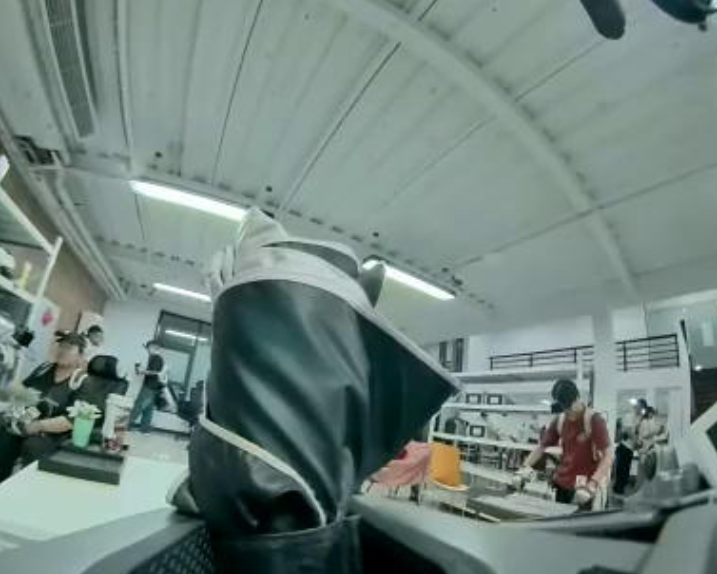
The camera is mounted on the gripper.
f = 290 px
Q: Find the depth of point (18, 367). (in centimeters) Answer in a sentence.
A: Seen from the camera, point (18, 367) lies at a depth of 106.4 centimeters.
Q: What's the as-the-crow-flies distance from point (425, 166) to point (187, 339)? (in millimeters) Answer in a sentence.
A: Point (187, 339) lies at a distance from point (425, 166) of about 4292 millimeters.
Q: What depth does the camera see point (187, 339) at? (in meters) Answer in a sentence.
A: The depth of point (187, 339) is 4.232 meters.
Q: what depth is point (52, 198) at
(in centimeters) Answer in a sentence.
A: Measured from the camera, point (52, 198) is 176.5 centimeters away.
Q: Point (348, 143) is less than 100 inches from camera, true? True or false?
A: true
